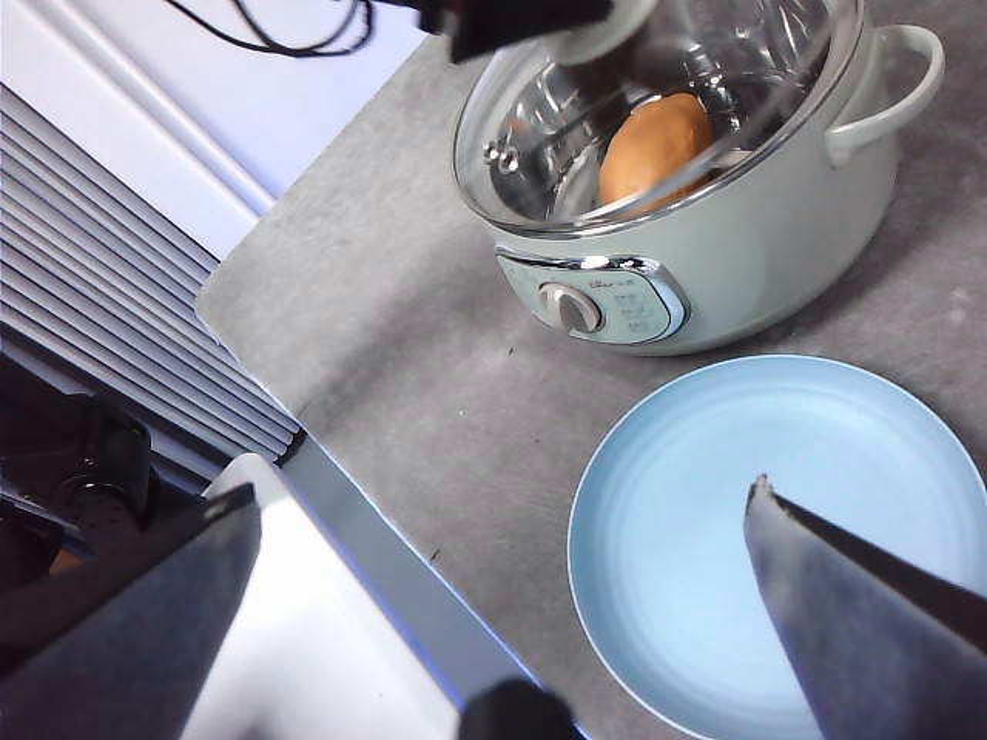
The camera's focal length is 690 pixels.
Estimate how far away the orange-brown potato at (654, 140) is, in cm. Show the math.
Real span ~ 7.2 cm
Edge pixels: (598, 176), (702, 110)
Span in pixels = sqrt((702 - 598)**2 + (176 - 110)**2) = 123 px
Depth = focal length * real span / span in pixels = 690 * 7.2 / 123 = 40.4 cm
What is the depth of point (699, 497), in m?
0.386
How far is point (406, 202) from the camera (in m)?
0.709
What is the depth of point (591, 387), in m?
0.469
